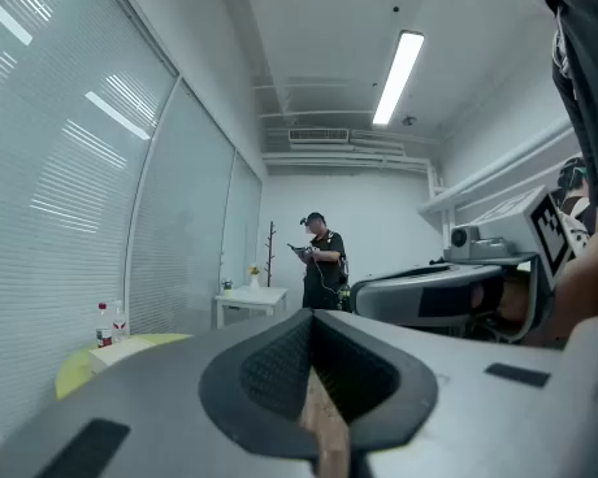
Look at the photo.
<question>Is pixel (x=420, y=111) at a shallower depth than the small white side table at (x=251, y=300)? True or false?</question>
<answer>false</answer>
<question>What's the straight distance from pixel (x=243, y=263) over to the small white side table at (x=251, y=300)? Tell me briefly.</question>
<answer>About 2.9 ft, straight-line.</answer>
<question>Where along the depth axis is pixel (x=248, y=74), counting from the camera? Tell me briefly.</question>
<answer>6.7 ft from the camera.</answer>
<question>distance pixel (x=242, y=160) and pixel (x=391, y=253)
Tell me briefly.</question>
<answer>Close to 9.0 ft.</answer>
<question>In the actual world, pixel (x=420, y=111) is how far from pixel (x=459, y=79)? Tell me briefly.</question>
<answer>Roughly 2.4 ft in a straight line.</answer>
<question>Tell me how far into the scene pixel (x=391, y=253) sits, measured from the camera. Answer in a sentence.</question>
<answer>I'd estimate 10.2 ft.</answer>
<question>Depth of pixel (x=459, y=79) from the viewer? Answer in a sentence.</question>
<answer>That's 5.0 ft.</answer>
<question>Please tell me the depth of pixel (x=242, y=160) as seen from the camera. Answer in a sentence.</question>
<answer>I'd say 7.6 ft.</answer>
